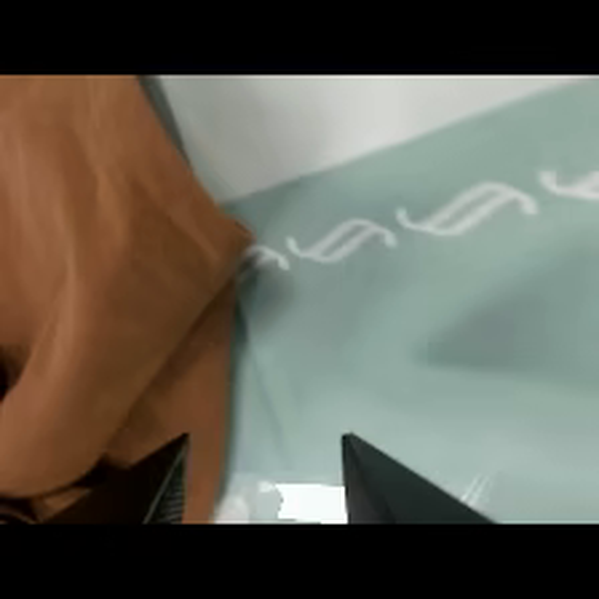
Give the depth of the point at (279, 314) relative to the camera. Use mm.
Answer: About 199 mm.
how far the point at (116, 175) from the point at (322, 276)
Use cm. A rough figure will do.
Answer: About 8 cm.
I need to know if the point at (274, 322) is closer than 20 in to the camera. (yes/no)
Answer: Yes.
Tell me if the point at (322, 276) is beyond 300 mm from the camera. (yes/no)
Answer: No.
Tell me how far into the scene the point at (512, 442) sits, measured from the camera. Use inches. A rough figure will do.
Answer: About 7 in.
